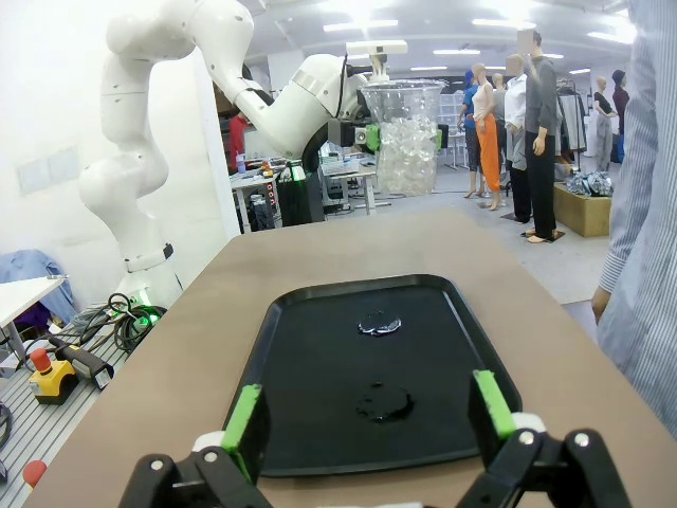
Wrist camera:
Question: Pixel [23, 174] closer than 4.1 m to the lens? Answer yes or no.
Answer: yes

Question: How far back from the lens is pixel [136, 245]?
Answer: Pixel [136, 245] appears at a camera distance of 0.78 m.

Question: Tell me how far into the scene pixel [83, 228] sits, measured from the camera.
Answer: Pixel [83, 228] lies at roughly 1.96 m from the camera.

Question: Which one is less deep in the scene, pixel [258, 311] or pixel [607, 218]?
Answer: Looking at pixel [258, 311] and pixel [607, 218], the camera sits closer to pixel [258, 311].

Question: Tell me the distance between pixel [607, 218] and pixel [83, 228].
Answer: Pixel [607, 218] and pixel [83, 228] are 3.99 m apart.

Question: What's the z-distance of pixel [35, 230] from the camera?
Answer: The camera is separated from pixel [35, 230] by 1.98 m.

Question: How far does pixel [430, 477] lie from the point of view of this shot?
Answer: From the lens, pixel [430, 477] is about 0.24 m away.

